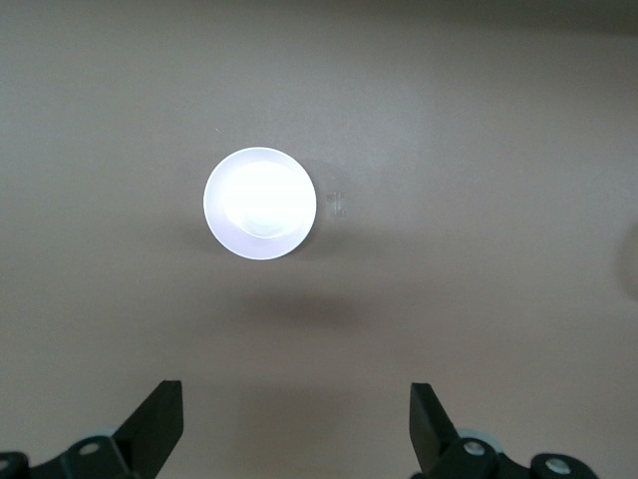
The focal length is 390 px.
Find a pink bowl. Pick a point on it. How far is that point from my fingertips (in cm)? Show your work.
Where the fingertips would meet: pixel (297, 390), depth ≈ 16.4 cm
Pink bowl: pixel (260, 205), depth ≈ 44.9 cm
Ahead = object depth - fingertip depth = 44.9 - 16.4 = 28.5 cm
Right of the fingertips ≈ -6.1 cm
Down from the fingertips ≈ -10.7 cm
Straight-line distance = √(ahead² + right² + down²) = √(28.5² + (-6.1)² + (-10.7)²) = 31.0 cm
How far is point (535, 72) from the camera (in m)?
0.43
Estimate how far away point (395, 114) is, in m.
0.44
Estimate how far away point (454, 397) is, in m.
0.50
